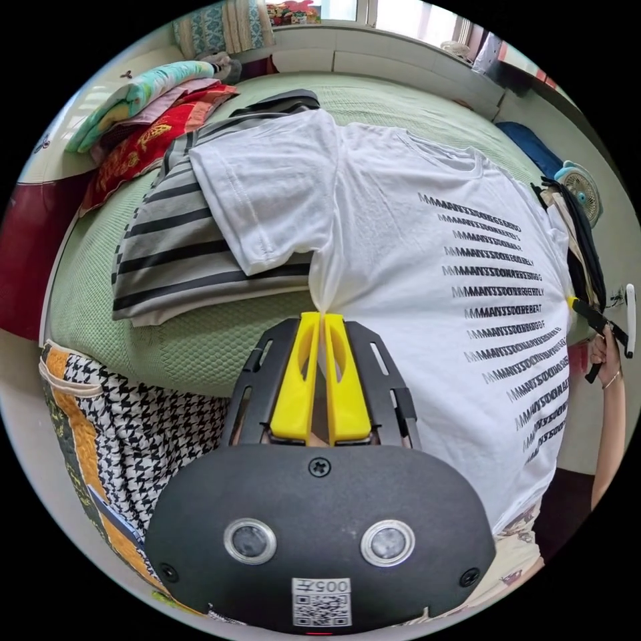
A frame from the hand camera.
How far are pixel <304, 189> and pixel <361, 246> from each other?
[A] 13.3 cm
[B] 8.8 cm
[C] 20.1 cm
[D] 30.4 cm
B

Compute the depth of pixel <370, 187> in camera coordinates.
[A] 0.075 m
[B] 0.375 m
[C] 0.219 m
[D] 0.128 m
C

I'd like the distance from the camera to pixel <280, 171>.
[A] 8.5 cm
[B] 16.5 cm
B

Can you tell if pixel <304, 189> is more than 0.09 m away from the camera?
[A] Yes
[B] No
A

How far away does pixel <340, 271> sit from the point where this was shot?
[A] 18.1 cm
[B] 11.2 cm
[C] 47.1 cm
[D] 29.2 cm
A

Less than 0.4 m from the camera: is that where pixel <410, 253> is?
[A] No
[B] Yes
B

